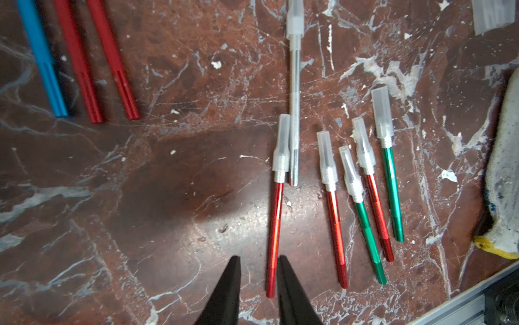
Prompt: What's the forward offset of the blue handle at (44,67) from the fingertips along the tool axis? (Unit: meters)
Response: 0.049 m

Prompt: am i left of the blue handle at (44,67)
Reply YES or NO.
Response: NO

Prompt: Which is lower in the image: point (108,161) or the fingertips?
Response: the fingertips

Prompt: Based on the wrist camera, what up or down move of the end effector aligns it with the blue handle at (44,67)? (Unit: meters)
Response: up 0.086 m

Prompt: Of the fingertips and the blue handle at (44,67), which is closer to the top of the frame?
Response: the blue handle at (44,67)

